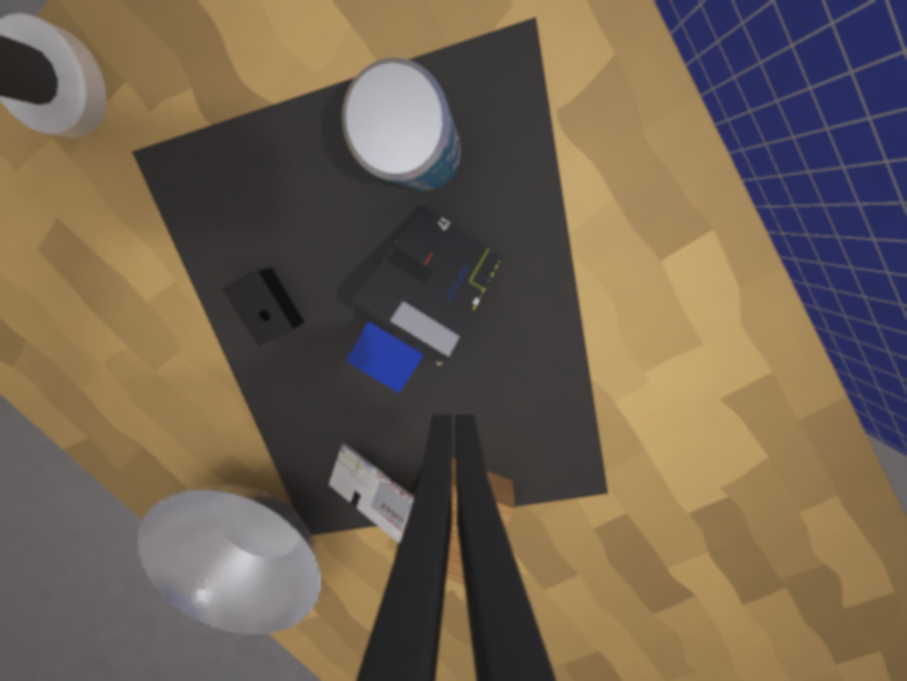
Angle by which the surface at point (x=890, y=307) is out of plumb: 0 degrees
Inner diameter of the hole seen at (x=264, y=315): 1.2 cm
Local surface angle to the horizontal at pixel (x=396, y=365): 0 degrees
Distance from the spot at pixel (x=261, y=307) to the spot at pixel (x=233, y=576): 38.2 cm
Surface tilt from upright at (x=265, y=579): 47 degrees
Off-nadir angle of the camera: 19 degrees
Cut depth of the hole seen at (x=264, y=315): 1.5 cm
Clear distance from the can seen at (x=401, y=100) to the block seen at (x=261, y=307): 15.8 cm
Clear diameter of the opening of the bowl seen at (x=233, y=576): 21.4 cm
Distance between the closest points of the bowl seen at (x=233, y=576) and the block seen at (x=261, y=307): 16.0 cm
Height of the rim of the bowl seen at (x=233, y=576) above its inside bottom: 6.3 cm
